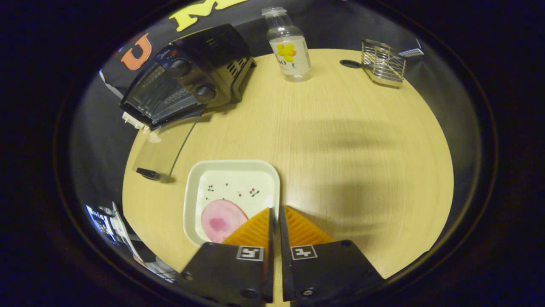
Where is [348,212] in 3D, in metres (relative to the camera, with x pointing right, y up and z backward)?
(0.084, -0.069, -0.124)

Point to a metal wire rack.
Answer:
[383,62]

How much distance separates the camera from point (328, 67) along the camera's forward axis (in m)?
0.22

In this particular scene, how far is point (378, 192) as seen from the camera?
11.9 centimetres

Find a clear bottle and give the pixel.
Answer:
(289, 42)

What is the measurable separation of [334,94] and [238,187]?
0.22 m

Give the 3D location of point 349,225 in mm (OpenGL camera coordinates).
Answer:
(85, -87, -117)

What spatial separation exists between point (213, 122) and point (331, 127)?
0.21m

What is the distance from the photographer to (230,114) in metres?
0.23

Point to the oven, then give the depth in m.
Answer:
[187,81], 0.145 m

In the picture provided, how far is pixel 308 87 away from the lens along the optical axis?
209 millimetres

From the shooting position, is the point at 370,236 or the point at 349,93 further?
the point at 349,93

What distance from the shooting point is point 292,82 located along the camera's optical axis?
223 millimetres

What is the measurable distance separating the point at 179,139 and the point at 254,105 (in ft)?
0.66

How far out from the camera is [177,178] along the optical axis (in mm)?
217

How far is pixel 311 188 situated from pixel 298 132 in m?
0.09

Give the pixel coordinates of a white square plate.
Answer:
(232, 187)

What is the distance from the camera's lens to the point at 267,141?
0.19 meters

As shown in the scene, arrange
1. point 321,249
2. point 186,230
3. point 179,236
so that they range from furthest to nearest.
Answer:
point 179,236
point 186,230
point 321,249

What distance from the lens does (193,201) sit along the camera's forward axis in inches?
6.66

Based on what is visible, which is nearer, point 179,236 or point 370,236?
point 370,236
